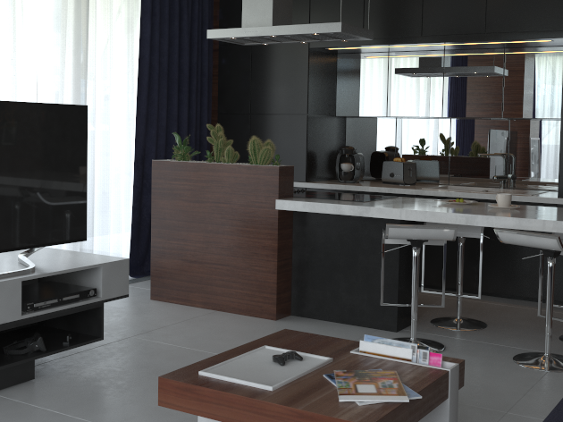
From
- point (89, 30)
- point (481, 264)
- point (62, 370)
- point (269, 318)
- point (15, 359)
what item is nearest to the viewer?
point (15, 359)

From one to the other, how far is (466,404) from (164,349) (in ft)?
5.44

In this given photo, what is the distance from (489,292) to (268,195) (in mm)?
1949

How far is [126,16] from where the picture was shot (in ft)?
20.1

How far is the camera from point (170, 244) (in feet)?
17.7

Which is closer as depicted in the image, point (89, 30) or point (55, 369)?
point (55, 369)

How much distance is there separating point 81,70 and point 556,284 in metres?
3.72

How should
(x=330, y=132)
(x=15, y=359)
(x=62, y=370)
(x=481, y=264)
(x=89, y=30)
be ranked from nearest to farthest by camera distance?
1. (x=15, y=359)
2. (x=62, y=370)
3. (x=481, y=264)
4. (x=89, y=30)
5. (x=330, y=132)

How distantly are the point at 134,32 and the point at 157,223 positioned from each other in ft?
5.59

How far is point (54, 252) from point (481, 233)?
95.3 inches

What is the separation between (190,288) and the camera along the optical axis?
5313 mm

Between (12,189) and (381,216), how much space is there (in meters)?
1.97

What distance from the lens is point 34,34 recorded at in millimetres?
5396

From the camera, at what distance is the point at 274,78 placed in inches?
261

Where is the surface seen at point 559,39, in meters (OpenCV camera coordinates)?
(1.96, -1.20, 5.43)

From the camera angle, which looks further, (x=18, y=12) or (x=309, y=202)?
(x=18, y=12)

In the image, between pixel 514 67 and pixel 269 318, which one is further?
pixel 514 67

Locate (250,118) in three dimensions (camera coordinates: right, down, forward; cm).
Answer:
(-27, -80, 681)

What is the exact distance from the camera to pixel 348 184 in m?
6.39

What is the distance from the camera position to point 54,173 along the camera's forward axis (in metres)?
3.94

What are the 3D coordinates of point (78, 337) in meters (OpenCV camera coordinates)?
(-1.01, 0.63, 4.02)

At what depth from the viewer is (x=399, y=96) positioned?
654 centimetres

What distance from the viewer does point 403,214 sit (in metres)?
4.40
